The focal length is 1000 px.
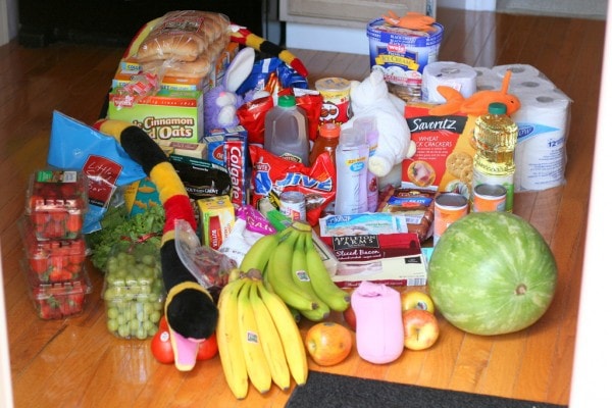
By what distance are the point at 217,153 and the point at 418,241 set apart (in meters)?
0.66

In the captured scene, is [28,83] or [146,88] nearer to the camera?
[146,88]

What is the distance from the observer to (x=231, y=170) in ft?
9.46

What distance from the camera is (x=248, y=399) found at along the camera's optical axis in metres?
2.10

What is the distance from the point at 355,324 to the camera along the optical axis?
7.53ft

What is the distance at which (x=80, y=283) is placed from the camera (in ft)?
7.77

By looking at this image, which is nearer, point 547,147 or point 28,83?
point 547,147

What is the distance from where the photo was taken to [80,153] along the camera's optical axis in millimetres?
2756

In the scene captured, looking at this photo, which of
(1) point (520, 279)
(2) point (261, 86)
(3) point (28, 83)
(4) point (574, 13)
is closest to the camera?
(1) point (520, 279)

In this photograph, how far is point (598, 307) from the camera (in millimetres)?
820

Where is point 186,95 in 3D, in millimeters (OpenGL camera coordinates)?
(-353, 320, -2932)

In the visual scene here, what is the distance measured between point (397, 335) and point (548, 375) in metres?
0.34

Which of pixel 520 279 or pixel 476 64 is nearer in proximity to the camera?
pixel 520 279

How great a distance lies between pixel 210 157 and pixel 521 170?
3.06ft

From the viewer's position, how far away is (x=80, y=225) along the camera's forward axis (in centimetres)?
235

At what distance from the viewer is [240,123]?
10.0 ft

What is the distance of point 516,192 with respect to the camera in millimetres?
3018

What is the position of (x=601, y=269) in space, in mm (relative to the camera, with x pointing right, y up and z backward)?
(242, -54, -817)

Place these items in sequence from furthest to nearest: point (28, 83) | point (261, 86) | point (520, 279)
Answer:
point (28, 83)
point (261, 86)
point (520, 279)

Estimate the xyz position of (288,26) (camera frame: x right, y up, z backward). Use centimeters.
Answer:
(-8, 76, -427)

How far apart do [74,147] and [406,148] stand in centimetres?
94

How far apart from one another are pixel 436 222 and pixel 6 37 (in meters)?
2.47

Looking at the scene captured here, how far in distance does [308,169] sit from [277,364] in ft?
2.79
